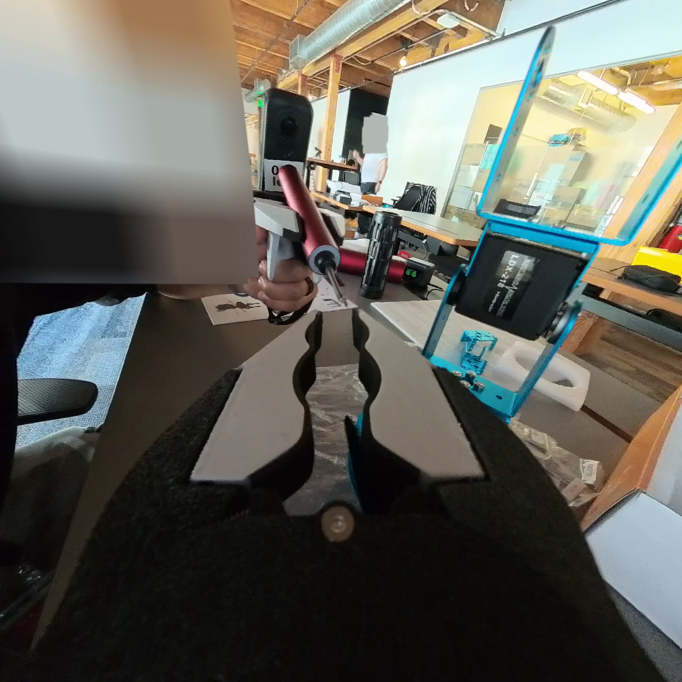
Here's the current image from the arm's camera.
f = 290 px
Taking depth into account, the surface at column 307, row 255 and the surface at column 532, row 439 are 346 mm apart.
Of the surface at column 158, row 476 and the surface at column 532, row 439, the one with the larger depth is the surface at column 532, row 439.
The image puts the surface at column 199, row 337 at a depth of 421 mm.
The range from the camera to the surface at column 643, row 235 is 1875 mm.
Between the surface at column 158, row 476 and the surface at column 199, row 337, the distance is 397 mm.
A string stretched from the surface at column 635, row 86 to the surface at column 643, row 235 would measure 2621 mm.
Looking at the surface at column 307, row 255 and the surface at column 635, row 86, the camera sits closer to the surface at column 307, row 255.
